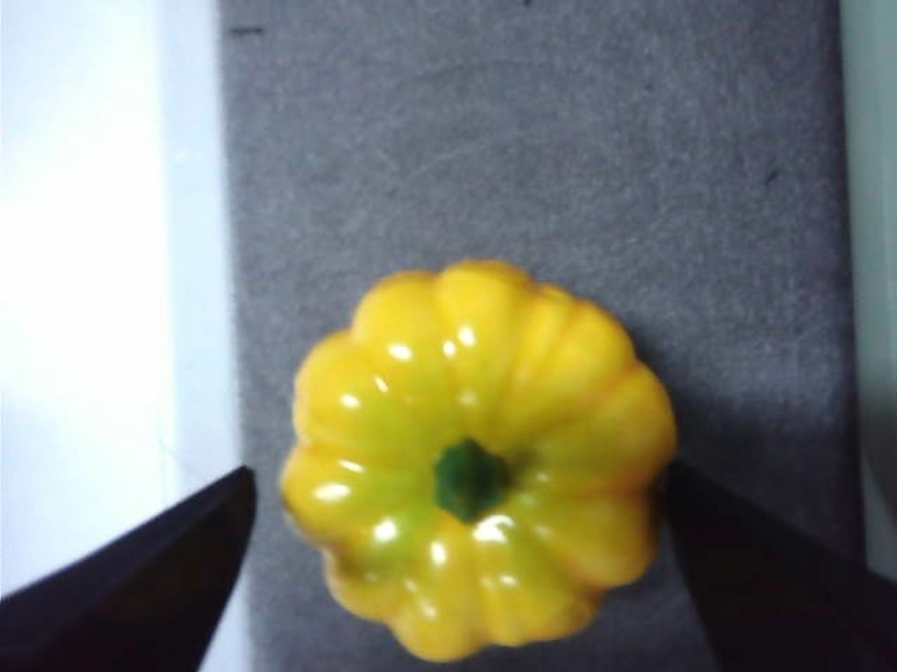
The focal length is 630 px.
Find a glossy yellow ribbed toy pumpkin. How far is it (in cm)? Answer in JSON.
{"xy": [477, 461], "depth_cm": 10.6}
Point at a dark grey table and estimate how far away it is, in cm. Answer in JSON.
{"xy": [561, 168], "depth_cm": 16.4}
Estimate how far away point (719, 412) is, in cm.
16.2
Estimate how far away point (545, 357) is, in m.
0.113
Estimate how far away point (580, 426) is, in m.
0.111
